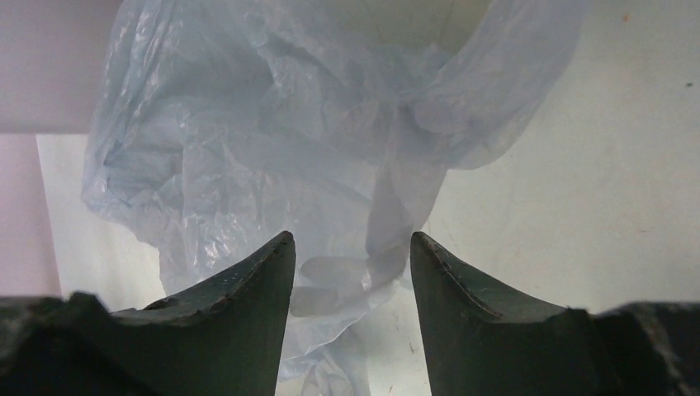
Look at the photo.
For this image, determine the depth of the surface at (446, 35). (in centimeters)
I'd estimate 22.0 cm.

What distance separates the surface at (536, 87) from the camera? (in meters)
The depth is 0.196 m.

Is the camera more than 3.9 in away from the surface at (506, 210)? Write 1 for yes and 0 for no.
1

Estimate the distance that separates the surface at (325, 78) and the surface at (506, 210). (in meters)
That's roughly 0.160 m.

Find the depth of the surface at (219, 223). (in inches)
The camera is 14.0 in from the surface at (219, 223).

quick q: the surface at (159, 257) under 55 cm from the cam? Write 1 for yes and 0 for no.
1

